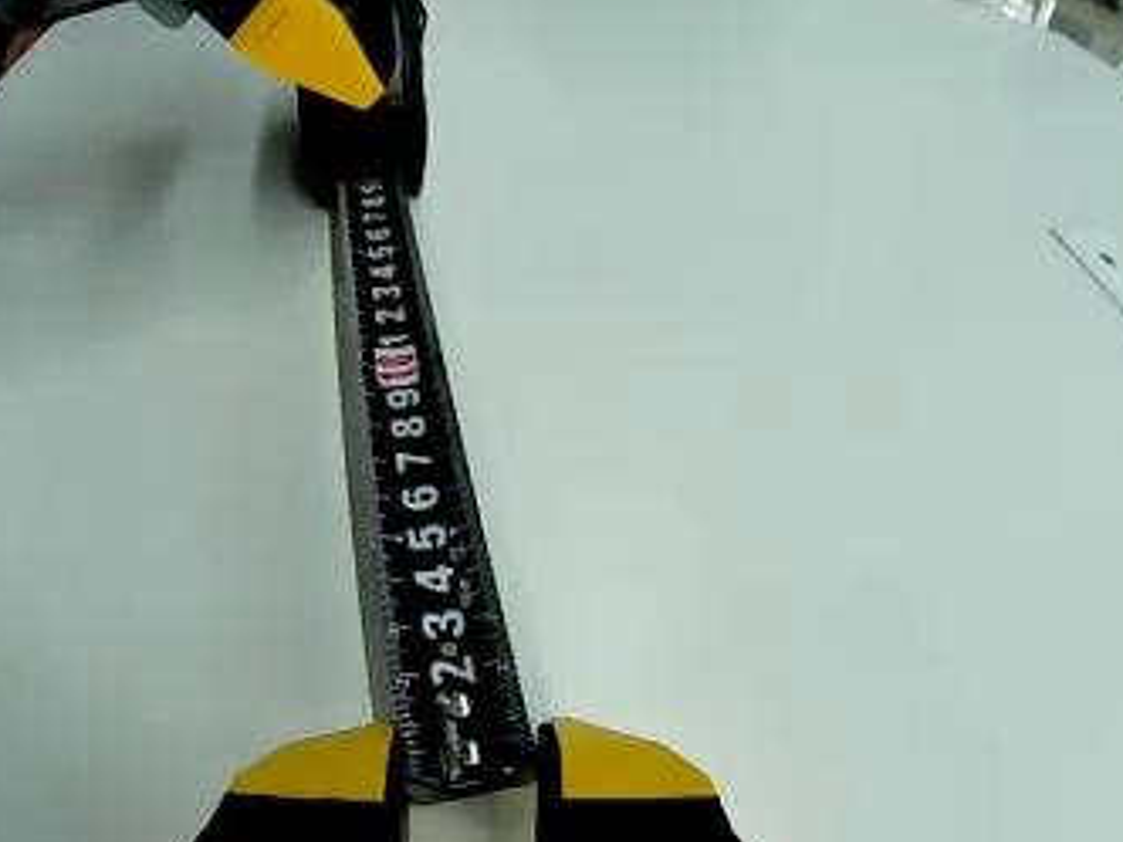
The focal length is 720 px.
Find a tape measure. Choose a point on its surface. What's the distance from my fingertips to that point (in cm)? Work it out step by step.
Where the fingertips would meet: pixel (497, 699), depth ~ 12.5 cm
Tape measure: pixel (434, 610), depth ~ 12.9 cm
Ahead = object depth - fingertip depth = 12.9 - 12.5 = 0.4 cm
Right of the fingertips ~ -1.2 cm
Down from the fingertips ~ -1.7 cm
Straight-line distance = sqrt(ahead**2 + right**2 + down**2) = sqrt(0.4**2 + (-1.2)**2 + (-1.7)**2) = 2.1 cm
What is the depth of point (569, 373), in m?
0.197
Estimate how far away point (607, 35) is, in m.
0.385
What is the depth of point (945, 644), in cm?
13.7
